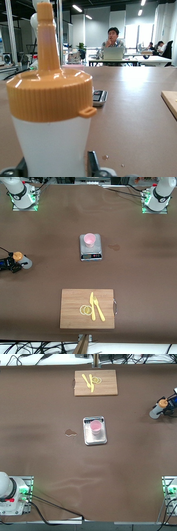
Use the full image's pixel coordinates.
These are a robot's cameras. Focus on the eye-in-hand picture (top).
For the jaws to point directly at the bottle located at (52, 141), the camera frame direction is up.
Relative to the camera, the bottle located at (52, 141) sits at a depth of 90 millimetres.
